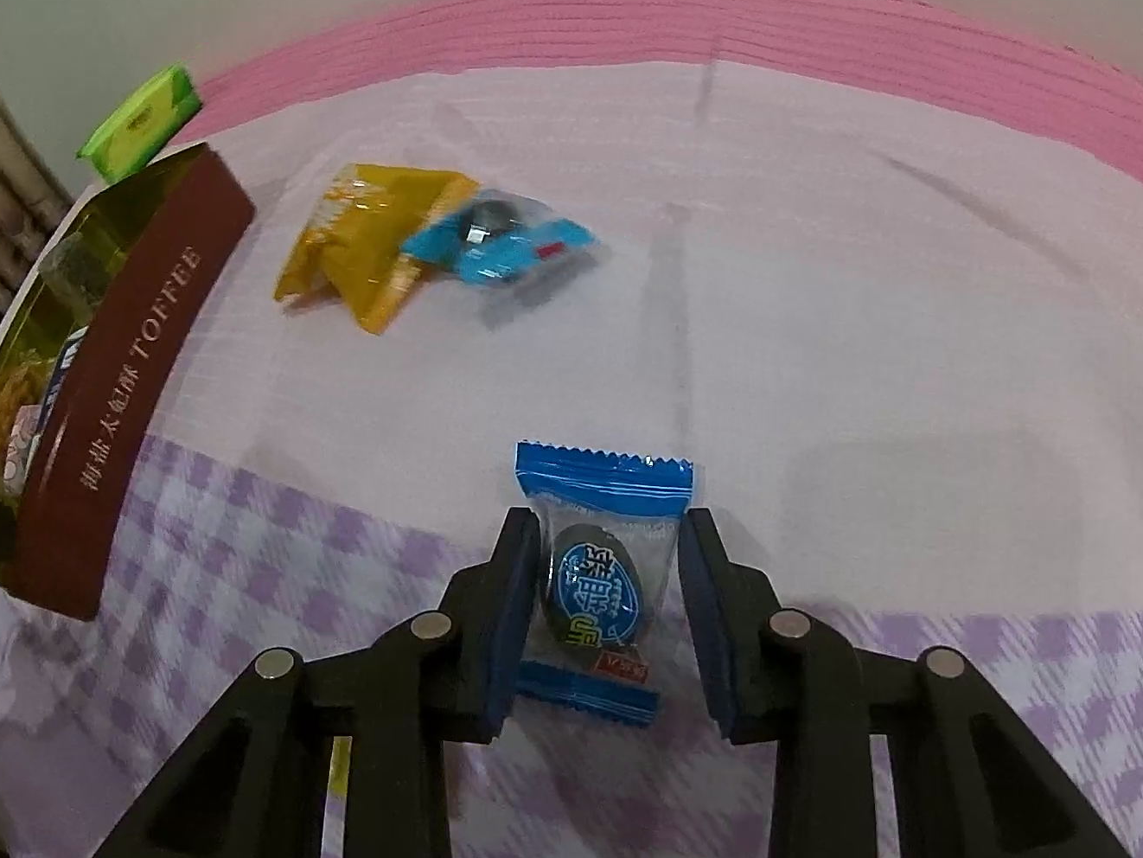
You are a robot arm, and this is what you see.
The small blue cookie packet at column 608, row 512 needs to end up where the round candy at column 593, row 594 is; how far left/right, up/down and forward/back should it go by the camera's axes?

left by 0.3 centimetres, then down by 1.5 centimetres, then back by 0.8 centimetres

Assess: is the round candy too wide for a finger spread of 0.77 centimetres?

yes

